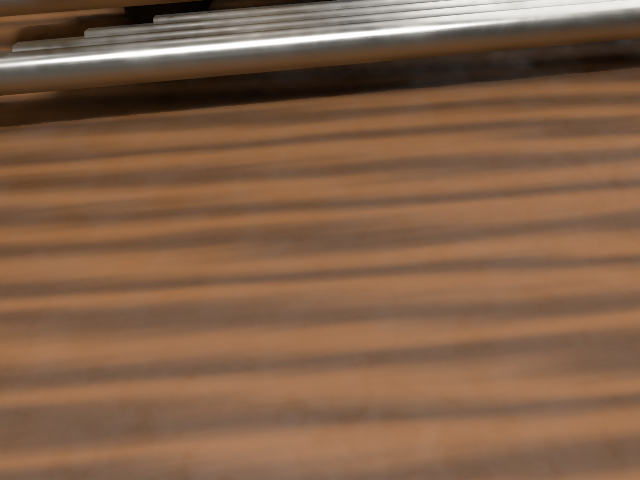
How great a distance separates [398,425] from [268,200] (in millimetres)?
247

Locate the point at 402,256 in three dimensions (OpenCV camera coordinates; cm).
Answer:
(7.5, 1.5, 51.2)

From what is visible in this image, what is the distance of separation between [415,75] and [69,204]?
40.9 centimetres

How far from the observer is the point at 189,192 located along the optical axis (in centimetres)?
56.2

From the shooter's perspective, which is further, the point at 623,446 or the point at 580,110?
the point at 580,110

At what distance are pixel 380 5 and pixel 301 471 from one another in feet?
1.566

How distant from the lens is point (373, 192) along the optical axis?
559 mm

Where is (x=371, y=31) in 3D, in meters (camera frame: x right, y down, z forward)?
(0.054, -0.217, 0.587)

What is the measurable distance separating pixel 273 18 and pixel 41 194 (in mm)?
299

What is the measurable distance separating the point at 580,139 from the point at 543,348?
0.852 feet

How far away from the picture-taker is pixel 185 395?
0.437 meters

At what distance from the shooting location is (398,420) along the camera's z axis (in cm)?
42.4

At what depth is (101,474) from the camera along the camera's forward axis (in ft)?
1.323

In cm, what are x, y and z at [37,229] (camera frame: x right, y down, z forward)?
(-26.9, -1.0, 53.6)

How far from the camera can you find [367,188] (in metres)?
0.562

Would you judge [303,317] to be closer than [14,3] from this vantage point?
Yes

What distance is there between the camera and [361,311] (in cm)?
47.9

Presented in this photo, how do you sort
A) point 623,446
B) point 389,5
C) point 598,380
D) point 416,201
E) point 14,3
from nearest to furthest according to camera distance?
point 623,446
point 598,380
point 416,201
point 389,5
point 14,3

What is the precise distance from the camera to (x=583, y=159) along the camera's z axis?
0.582 meters

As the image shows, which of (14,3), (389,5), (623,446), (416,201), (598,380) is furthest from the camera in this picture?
(14,3)

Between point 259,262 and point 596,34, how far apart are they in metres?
0.442

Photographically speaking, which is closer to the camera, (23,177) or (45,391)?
(45,391)

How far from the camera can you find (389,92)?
25.54 inches
